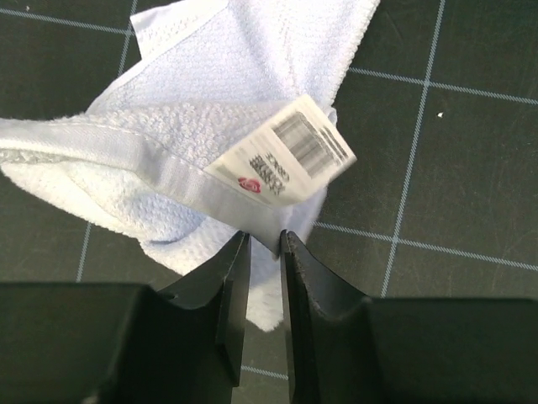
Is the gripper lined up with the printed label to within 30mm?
No
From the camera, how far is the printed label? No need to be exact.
As far as I can tell, the printed label is 113mm from the camera.
